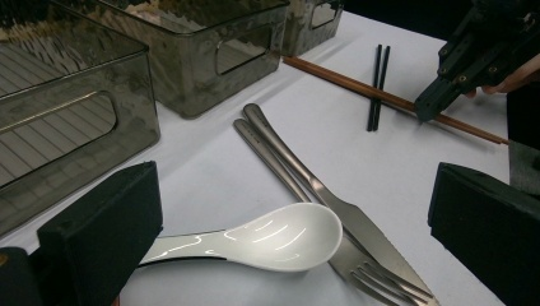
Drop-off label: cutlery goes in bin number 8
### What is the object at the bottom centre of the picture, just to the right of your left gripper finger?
It is a white spoon with a dark edge along its handle.

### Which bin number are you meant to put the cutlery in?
The cutlery should go in bin number 8.

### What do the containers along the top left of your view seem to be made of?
Tinted, see-through plastic

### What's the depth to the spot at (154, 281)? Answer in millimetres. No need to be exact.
About 149 mm.

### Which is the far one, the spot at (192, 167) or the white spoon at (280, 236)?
The more distant is the spot at (192, 167).

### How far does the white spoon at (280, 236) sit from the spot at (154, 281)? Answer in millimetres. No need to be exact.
About 74 mm.

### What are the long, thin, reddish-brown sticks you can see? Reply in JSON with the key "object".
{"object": "chopsticks"}

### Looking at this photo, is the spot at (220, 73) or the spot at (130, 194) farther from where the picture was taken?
The spot at (220, 73) is further.

